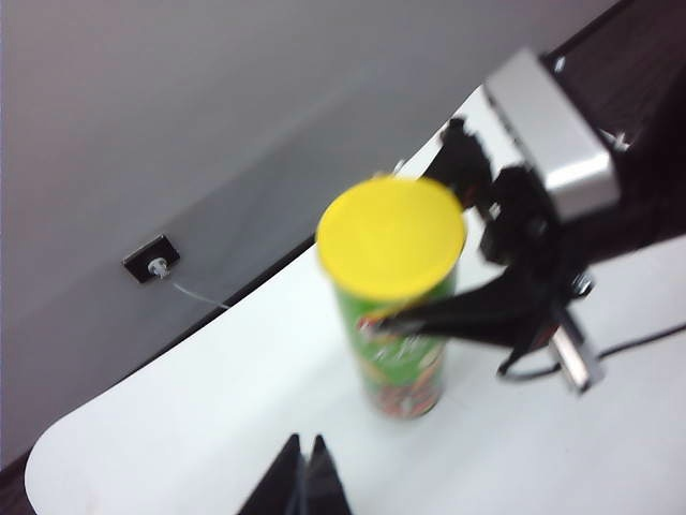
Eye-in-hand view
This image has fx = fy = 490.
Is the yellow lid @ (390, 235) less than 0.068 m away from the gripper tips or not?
No

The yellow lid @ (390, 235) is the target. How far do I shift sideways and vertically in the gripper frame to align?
Right by 0.027 m; down by 0.025 m

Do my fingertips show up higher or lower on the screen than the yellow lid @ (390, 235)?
Lower

